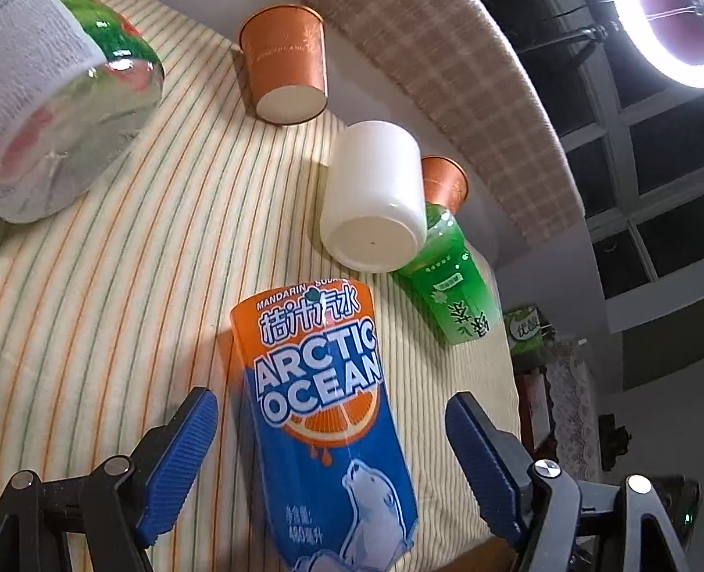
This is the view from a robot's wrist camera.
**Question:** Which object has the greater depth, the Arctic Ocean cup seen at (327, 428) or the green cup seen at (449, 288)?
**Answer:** The green cup is farther.

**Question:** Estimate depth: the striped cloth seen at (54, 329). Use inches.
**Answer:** That's 4.0 inches.

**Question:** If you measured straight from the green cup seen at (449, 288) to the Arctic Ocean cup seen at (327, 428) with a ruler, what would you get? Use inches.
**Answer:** It comes to 7.8 inches.

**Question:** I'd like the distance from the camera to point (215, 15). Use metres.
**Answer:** Approximately 0.252 metres.

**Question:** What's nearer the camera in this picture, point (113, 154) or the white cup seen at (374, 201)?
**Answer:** Point (113, 154) is the nearer one.

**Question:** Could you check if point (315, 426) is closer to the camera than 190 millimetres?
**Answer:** yes

